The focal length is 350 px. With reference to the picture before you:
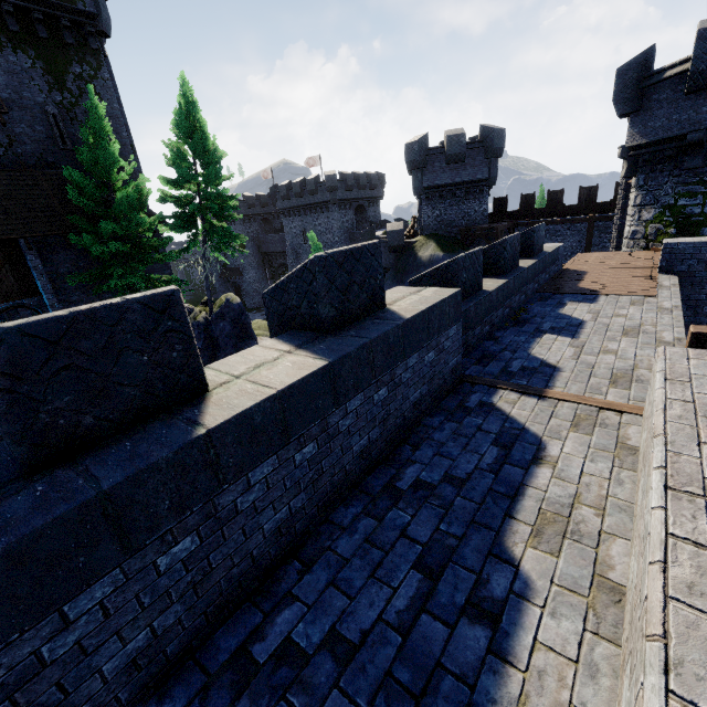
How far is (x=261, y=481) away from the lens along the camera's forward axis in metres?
3.13

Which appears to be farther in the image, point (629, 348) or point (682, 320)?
point (682, 320)

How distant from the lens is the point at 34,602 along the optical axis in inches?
77.5

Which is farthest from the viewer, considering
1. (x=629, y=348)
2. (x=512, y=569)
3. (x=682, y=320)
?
(x=682, y=320)

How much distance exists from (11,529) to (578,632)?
3.76 m

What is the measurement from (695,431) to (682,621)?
1.90 m

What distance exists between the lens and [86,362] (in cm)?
252

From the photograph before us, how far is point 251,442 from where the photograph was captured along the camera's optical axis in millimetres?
2979

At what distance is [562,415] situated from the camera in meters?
5.13

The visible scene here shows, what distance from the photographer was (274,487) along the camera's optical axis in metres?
3.27

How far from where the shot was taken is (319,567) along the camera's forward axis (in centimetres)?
336

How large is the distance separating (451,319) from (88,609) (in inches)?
209

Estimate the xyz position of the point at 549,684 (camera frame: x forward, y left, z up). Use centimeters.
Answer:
(238, -132, -223)

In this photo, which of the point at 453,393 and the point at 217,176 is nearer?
the point at 453,393

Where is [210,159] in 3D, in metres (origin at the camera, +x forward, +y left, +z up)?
(20.59, 8.33, 11.29)

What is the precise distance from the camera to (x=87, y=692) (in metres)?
2.25

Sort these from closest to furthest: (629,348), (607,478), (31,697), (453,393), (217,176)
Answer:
(31,697)
(607,478)
(453,393)
(629,348)
(217,176)

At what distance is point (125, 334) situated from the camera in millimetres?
2689

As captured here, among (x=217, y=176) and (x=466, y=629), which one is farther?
(x=217, y=176)

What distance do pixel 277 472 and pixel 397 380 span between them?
6.82ft

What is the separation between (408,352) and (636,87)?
18963 mm

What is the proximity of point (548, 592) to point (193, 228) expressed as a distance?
927 inches

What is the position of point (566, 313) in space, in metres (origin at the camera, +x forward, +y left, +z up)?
(9.27, -5.58, 1.06)
